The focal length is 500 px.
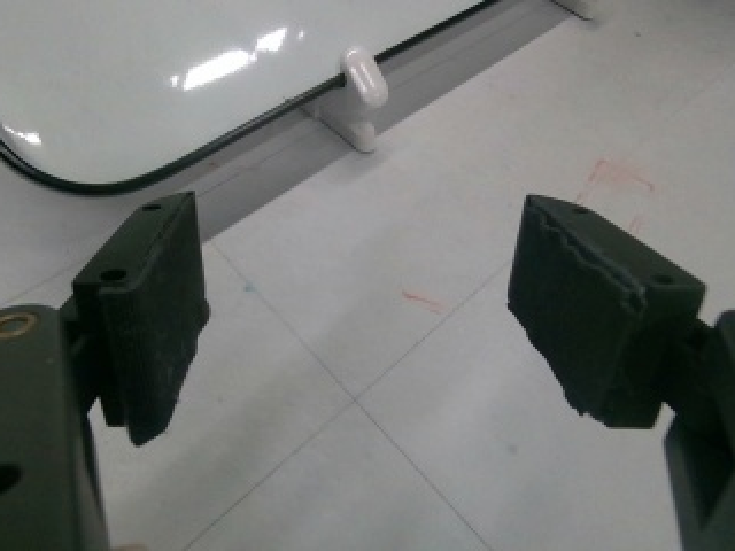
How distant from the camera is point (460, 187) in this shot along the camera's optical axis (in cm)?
20.2

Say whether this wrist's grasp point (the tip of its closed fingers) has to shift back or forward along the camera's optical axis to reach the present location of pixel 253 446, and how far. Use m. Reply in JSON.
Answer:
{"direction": "forward", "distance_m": 0.029}

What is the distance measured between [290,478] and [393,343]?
0.171ft

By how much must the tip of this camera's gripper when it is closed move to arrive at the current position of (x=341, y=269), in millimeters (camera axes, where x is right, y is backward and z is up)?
(-6, -65, -3)

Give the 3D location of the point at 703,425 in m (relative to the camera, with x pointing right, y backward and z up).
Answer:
(0.047, -0.073, -0.021)

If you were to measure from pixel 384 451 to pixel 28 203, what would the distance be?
0.147 metres

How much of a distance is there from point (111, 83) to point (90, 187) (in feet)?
0.098

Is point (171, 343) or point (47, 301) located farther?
point (47, 301)

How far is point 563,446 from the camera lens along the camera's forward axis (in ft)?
0.499

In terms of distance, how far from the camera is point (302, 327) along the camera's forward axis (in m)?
0.158

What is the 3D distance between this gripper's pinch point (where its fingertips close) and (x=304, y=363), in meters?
0.057

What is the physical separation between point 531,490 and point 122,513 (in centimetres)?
11.1

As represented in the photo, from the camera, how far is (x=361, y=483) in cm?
13.7

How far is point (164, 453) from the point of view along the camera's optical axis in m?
0.132

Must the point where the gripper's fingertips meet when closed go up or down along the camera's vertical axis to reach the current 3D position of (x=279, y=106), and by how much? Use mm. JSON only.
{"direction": "up", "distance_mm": 52}

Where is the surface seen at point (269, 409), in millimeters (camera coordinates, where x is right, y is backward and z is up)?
(-29, -143, -39)

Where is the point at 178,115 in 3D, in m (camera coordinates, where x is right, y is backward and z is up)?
(-0.057, -0.145, 0.048)

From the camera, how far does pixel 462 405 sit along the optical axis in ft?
0.504

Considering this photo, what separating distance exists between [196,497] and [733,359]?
12.0cm

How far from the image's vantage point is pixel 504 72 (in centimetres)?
24.7

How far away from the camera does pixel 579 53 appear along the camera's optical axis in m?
0.265

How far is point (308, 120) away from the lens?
0.209 m

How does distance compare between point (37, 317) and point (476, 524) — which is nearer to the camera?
point (37, 317)

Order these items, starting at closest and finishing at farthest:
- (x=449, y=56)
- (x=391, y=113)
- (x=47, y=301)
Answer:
1. (x=47, y=301)
2. (x=391, y=113)
3. (x=449, y=56)

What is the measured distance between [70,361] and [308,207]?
0.126 meters

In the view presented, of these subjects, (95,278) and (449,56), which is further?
(449,56)

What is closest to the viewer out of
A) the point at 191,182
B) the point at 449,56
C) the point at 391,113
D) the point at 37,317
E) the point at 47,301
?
the point at 37,317
